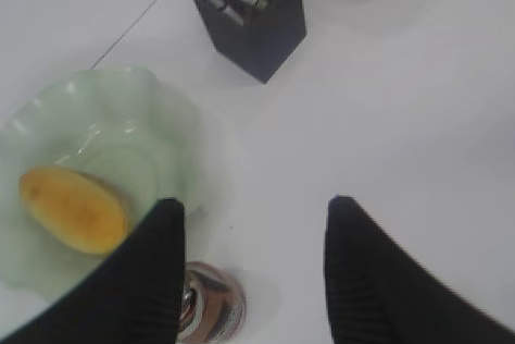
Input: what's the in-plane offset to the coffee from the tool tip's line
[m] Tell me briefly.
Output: About 0.026 m to the left and 0.202 m down.
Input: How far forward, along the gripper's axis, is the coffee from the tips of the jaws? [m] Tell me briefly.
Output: Roughly 0.191 m.
